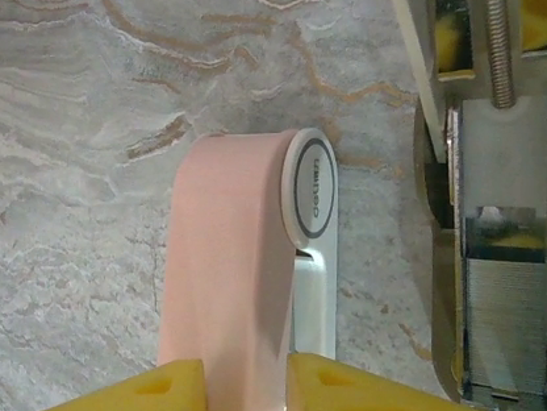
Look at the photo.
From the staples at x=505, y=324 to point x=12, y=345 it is 0.165 m.
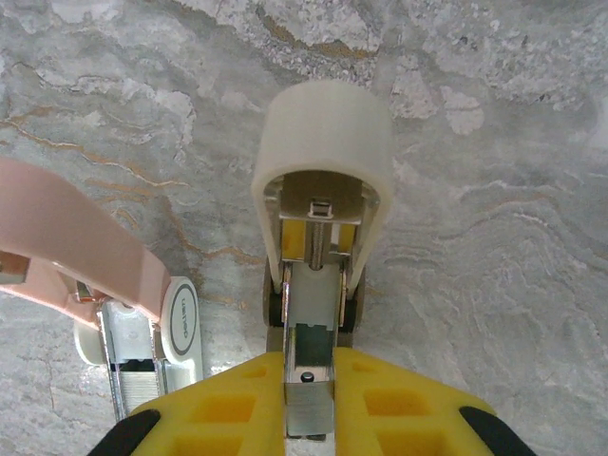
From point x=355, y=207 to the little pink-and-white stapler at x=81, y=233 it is 0.051 m.
